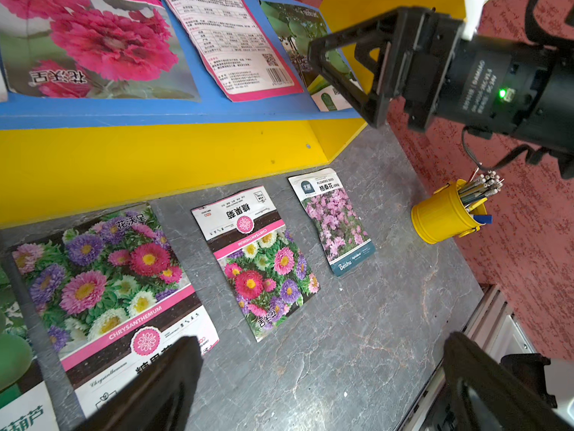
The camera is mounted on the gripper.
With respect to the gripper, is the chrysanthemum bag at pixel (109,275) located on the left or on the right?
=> left
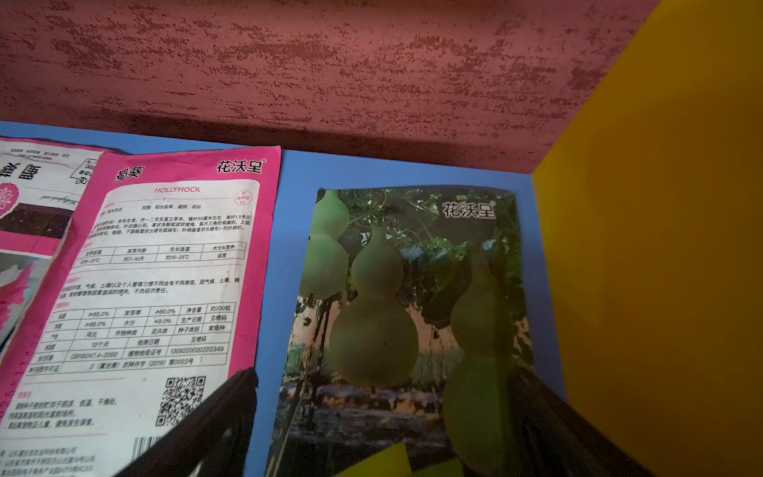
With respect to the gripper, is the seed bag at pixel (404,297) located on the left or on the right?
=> right
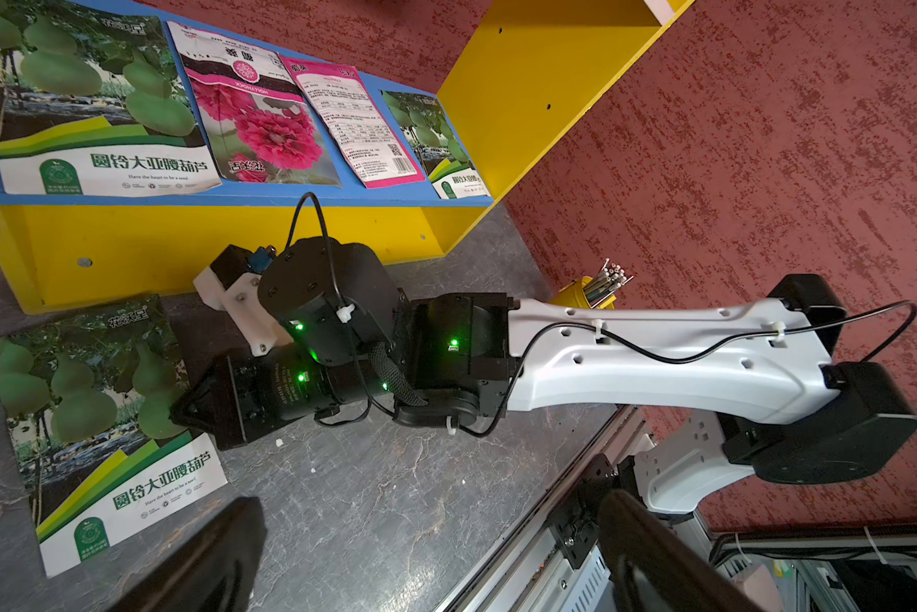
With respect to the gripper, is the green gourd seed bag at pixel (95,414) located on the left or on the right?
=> left
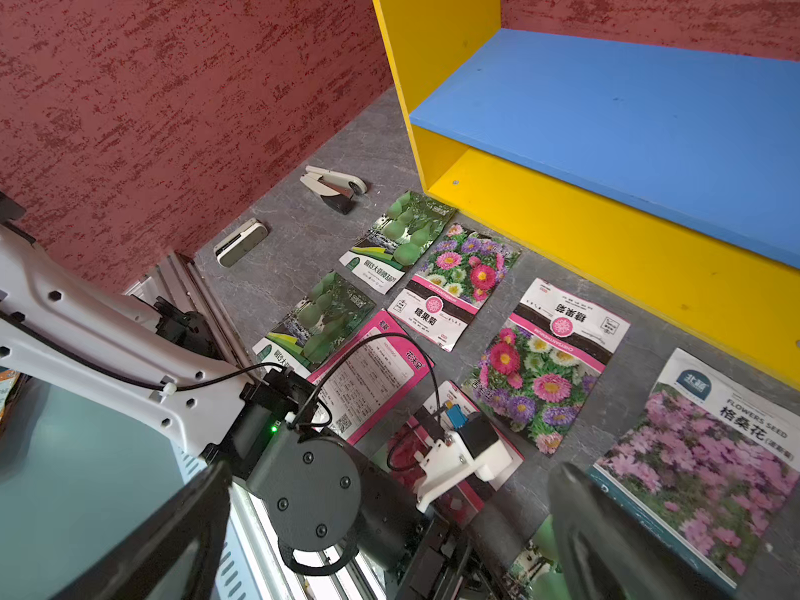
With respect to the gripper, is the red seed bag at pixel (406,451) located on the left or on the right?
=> right
